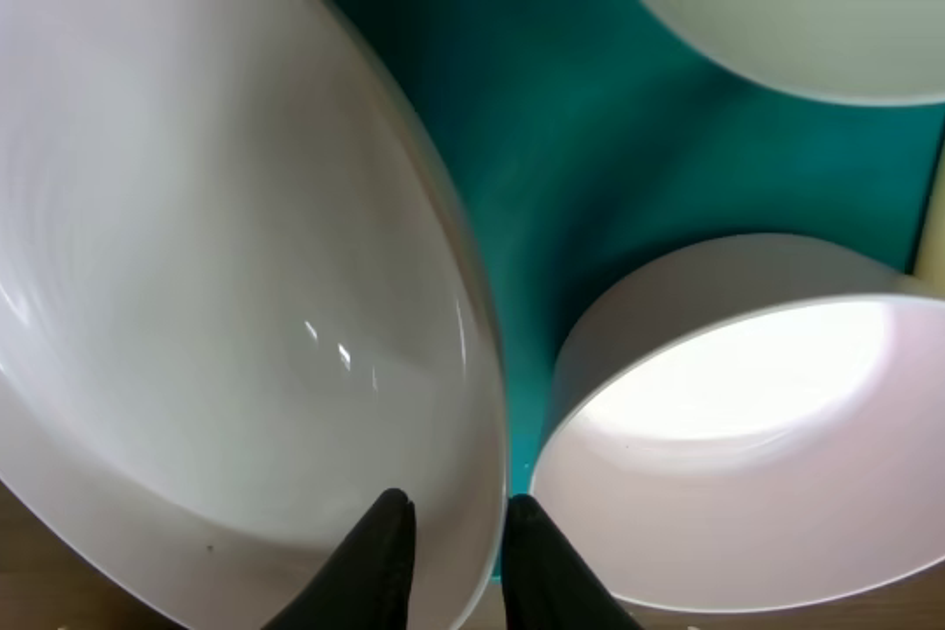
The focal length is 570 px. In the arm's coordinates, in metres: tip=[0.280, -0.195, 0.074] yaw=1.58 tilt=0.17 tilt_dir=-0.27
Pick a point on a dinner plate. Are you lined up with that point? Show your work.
Dinner plate: pixel (198, 343)
Spot straight below the gripper: (470, 273)
Error right in the image ≈ -0.061 m
Error up in the image ≈ 0.001 m
Image right, in the arm's axes = (cos(yaw), sin(yaw)) = (cos(1.58), sin(1.58)) = (-0.009, 1.000)
Image up, in the arm's axes = (-sin(yaw), cos(yaw)) = (-1.000, -0.009)
Move = error right × image right + error up × image up = -0.061 × (-0.009, 1.000) + 0.001 × (-1.000, -0.009) = (0.000, -0.061) m
Target = tip + move = (0.280, -0.195) + (0.000, -0.061) = (0.280, -0.256) m
Distance to move = √(0.000² + (-0.061)²) = 0.061 m
Lined up (within 0.02 m)? 0.061 ≥ 0.02, so no
